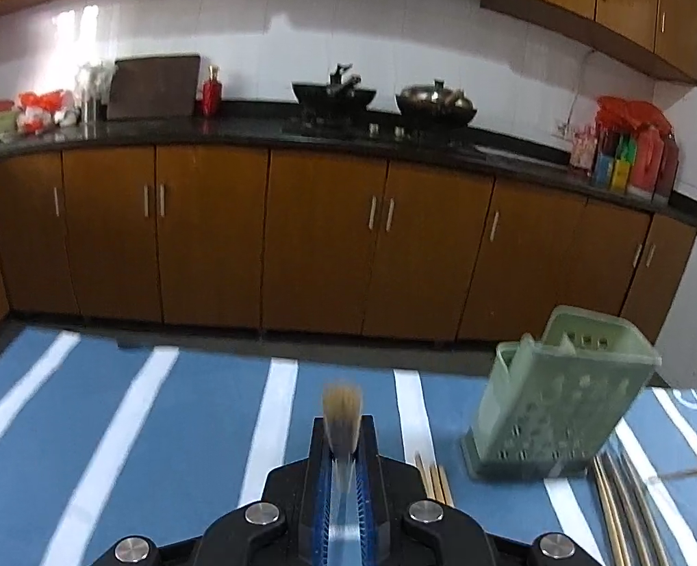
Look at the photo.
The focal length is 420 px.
Q: Pick the farther one: the point at (87, 164) or the bench seen at (105, 462).
1. the point at (87, 164) 2. the bench seen at (105, 462)
A: 1
Q: How far from the camera would you say the point at (326, 117) is?
1. 0.9 m 2. 1.5 m
A: 2
Q: What's the range from the camera to the point at (669, 287)?
1. 1.6 m 2. 0.9 m 3. 2.9 m
A: 1
Q: The point at (6, 221) — depth?
1. 0.6 m 2. 0.3 m 3. 1.3 m 4. 0.1 m
A: 3
Q: Work out how much farther the point at (400, 79) lies from the camera than the point at (45, 176) does.
1. 0.3 m 2. 0.5 m 3. 0.1 m
A: 2
Q: How far does the point at (400, 79) sit from the bench seen at (105, 462)?
1. 4.0 m 2. 8.4 m 3. 17.7 m 4. 1.9 m
A: 4
Q: Q: distance between the point at (45, 176) and the point at (687, 349)?
1. 2.9 m 2. 5.4 m
A: 1
Q: How far does the camera sit from the point at (687, 349)?
1. 2.7 m 2. 0.9 m 3. 1.6 m
A: 3
